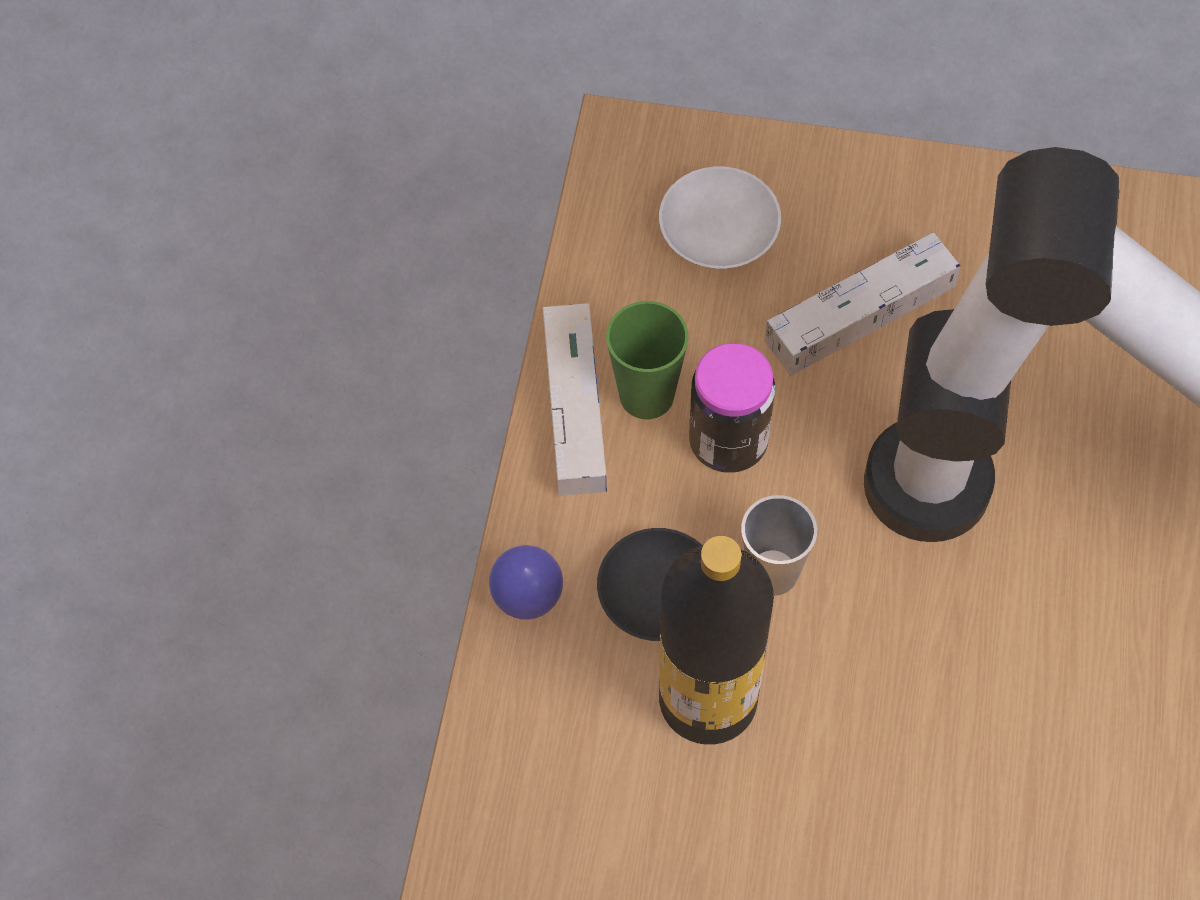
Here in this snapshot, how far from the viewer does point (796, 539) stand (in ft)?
5.805

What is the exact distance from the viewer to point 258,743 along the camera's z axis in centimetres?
257.8

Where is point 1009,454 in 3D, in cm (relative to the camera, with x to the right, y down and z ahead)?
(38.6, 0.4, 185.0)

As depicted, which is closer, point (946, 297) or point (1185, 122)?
point (946, 297)

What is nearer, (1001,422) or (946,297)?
(1001,422)

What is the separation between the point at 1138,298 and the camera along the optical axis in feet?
4.726

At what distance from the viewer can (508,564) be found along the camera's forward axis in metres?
1.739

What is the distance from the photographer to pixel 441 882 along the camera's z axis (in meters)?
1.674

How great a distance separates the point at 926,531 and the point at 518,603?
0.378 metres

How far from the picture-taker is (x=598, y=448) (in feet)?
5.974

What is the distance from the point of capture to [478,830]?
1.694m

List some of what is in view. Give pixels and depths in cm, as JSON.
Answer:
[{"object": "jar", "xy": [731, 407], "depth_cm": 173.7}]

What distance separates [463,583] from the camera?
105.42 inches

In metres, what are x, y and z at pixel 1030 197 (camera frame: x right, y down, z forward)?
(0.312, -0.183, 1.421)

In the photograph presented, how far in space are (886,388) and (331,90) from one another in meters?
1.457

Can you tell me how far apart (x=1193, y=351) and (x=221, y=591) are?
1570mm

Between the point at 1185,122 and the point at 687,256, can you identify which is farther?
the point at 1185,122

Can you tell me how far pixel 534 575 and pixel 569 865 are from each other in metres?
0.252
